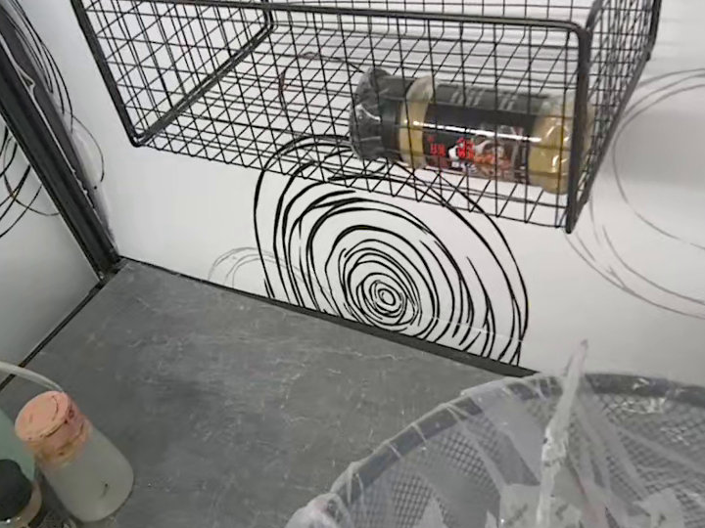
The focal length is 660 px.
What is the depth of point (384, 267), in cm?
66.3
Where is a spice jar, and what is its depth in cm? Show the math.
Position in the image: (81, 465)
Endpoints: (31, 400), (115, 509)
Apparent span = √((115 - 31)² + (509 - 400)²) = 138 px
Real span ≈ 12.0 cm
Distance from the camera = focal length · real span / apparent span = 660 · 12.0 / 138 = 57.4 cm
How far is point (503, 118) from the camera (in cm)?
27.9
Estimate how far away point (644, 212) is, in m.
0.479
